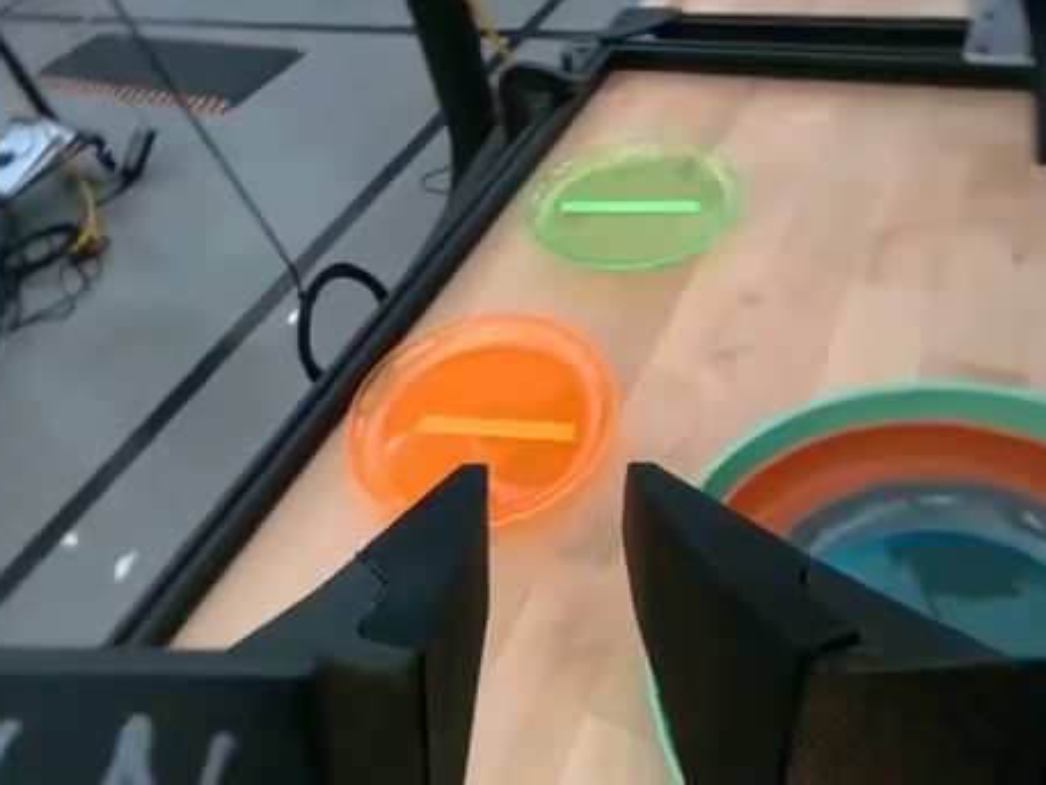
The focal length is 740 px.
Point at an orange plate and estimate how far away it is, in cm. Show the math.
Pixel: (493, 392)
Endpoints: (349, 421), (614, 421)
Span in the image = 614 - 349 = 265 px
Physical span ≈ 15.8 cm
Depth = focal length × physical span / span in the image = 740 × 15.8 / 265 = 44.1 cm
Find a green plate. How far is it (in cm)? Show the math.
Pixel: (635, 202)
Endpoints: (529, 204), (740, 204)
Span in the image = 740 - 529 = 211 px
Physical span ≈ 15.6 cm
Depth = focal length × physical span / span in the image = 740 × 15.6 / 211 = 54.7 cm
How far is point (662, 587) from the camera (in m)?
0.09
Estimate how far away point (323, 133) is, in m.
2.72
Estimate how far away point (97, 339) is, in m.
2.06
